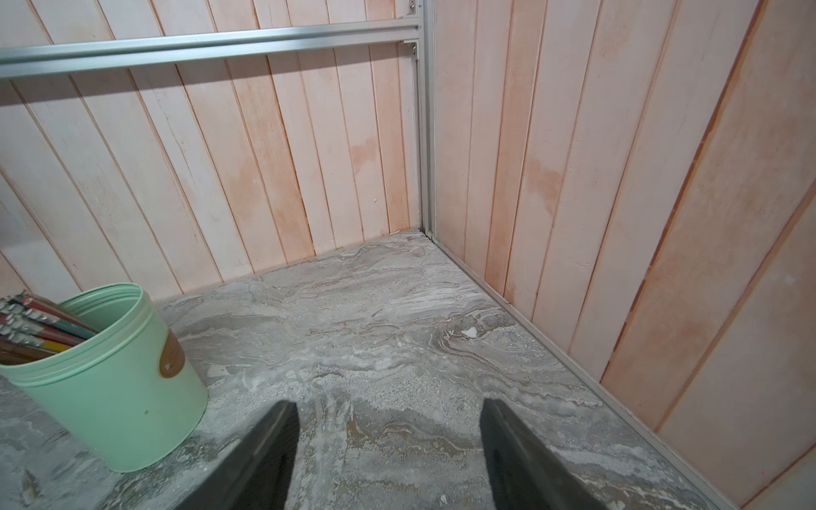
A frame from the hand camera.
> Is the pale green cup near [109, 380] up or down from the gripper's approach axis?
down
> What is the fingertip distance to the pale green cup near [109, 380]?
approx. 303 mm
